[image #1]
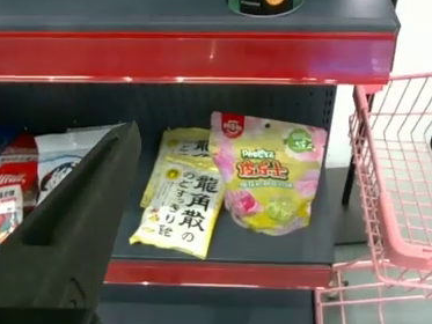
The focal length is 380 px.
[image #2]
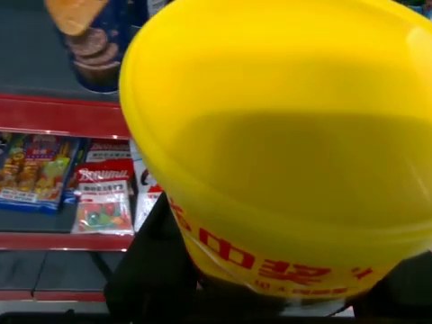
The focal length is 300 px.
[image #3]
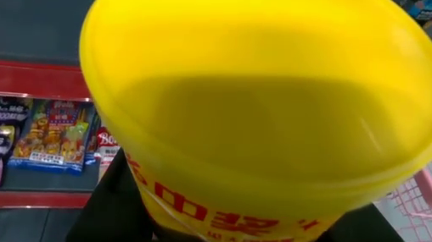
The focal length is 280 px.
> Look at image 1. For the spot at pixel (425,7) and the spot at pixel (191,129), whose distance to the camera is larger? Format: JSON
{"estimate": "spot at pixel (425,7)"}
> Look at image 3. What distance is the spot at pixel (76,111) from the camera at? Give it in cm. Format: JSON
{"estimate_cm": 69.0}
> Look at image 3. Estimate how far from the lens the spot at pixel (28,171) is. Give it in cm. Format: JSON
{"estimate_cm": 61.0}
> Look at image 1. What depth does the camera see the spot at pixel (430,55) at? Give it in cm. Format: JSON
{"estimate_cm": 180.3}
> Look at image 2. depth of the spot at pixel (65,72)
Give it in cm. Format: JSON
{"estimate_cm": 33.7}
